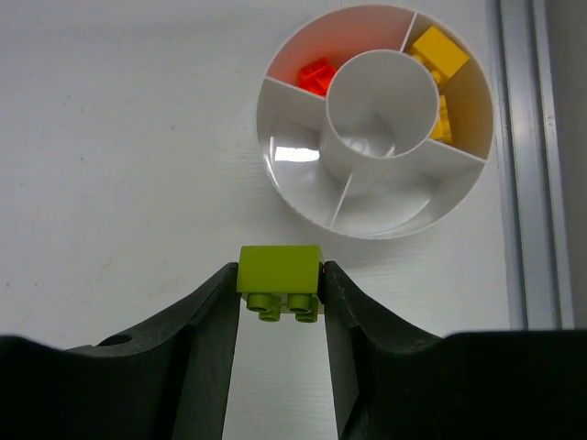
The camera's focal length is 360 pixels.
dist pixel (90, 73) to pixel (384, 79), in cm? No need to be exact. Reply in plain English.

roughly 27 cm

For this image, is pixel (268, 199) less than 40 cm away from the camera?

Yep

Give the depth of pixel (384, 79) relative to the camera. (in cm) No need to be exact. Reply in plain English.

That's 22 cm.

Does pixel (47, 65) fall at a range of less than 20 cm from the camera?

Nope

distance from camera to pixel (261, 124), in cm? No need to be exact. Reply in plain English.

Looks like 23 cm.

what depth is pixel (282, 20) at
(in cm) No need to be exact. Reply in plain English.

32 cm from the camera.

